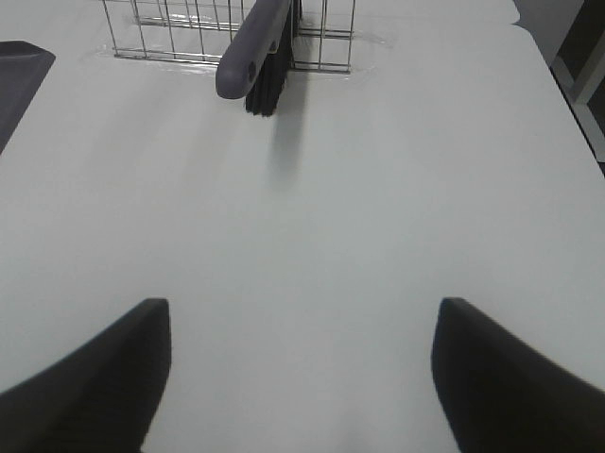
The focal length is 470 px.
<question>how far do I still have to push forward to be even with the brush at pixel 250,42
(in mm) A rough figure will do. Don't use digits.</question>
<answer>Three hundred thirty-six millimetres.</answer>
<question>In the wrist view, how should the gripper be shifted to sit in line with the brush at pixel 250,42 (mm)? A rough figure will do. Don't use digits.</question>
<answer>Thirty-eight millimetres to the left; sixty-one millimetres up.</answer>
